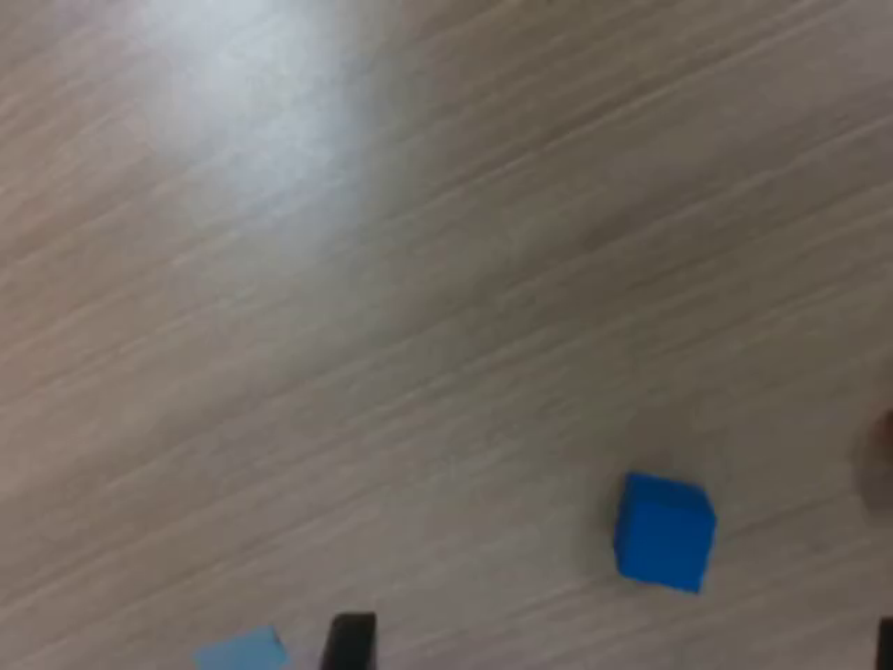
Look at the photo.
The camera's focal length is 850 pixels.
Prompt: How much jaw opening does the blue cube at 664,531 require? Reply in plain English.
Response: The span of the blue cube at 664,531 from edge to edge is 3.1 cm.

